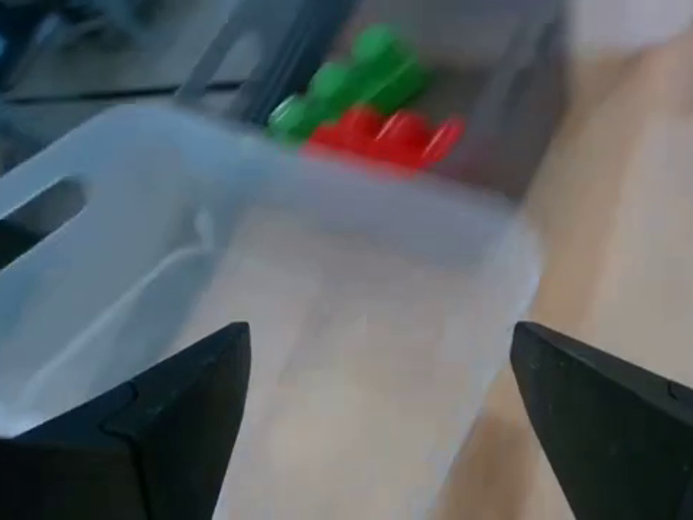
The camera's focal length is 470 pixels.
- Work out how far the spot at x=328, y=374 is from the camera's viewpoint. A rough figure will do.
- 0.23 m
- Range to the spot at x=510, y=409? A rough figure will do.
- 0.18 m
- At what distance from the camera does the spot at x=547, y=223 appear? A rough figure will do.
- 0.21 m
